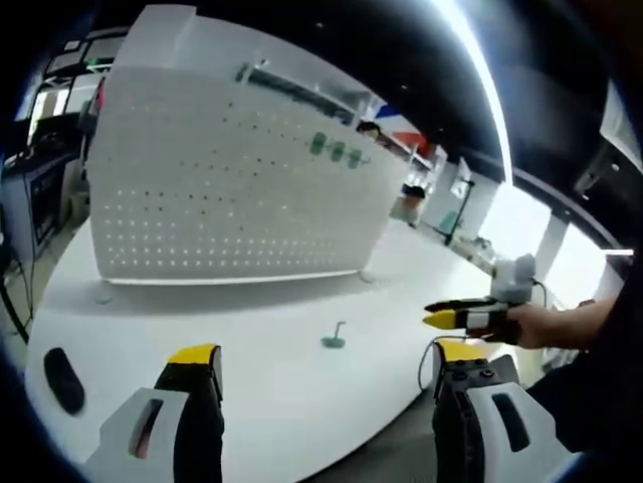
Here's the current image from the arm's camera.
**Question:** Relative to the camera, is the white perforated mounting plate at (231, 191) nearer than the small green hook assembly at (334, 338)? Return a boolean.
**Answer:** True

**Question:** Relative to the camera, is the white bench at (271, 322) nearer than the spot at (284, 385)? Return a boolean.
**Answer:** False

**Question:** Relative to the camera, is the spot at (372, 144) nearer than the spot at (454, 217)? Return a boolean.
**Answer:** True

**Question:** Relative to the camera, is the spot at (263, 255) nearer than the spot at (371, 249)? Return a boolean.
**Answer:** True

**Question:** Relative to the camera, is the spot at (350, 305) nearer than the spot at (410, 141)? Return a boolean.
**Answer:** True

